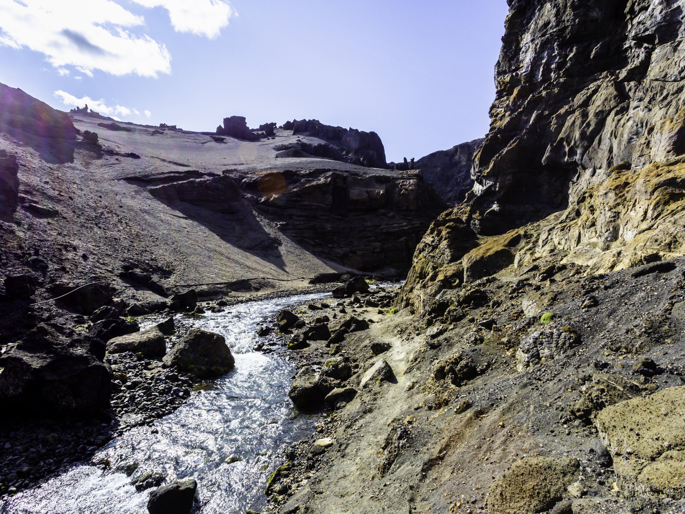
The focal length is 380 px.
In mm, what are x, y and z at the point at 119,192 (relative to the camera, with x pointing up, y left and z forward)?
(9109, 31674, 52880)

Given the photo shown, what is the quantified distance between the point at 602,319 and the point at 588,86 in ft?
73.4

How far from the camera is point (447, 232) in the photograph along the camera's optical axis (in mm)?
22261

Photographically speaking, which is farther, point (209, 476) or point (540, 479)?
point (209, 476)

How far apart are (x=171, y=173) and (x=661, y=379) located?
70869 mm

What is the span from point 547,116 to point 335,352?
71.1 ft

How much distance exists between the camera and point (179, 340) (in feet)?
56.5

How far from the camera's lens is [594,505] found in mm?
3840

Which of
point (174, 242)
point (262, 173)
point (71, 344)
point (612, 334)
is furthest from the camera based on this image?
point (262, 173)

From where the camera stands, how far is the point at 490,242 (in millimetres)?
19476

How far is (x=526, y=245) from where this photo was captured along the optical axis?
16.9 meters

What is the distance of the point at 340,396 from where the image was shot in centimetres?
1235

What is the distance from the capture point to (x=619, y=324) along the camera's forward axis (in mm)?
7663

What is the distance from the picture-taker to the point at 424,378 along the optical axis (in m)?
10.7

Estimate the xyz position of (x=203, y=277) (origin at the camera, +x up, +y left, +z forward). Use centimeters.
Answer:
(-222, 1476, 3991)

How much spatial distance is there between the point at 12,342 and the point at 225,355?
38.9ft

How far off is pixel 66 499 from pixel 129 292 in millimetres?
26065

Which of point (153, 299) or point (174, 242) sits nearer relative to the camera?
point (153, 299)

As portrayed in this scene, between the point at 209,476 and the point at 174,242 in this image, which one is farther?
the point at 174,242

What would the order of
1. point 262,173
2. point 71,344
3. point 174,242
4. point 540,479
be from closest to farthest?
point 540,479 → point 71,344 → point 174,242 → point 262,173

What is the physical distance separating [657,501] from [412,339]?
10.9m

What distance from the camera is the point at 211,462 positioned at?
991 centimetres

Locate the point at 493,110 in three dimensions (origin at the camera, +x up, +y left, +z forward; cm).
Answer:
(1225, -1256, 3263)
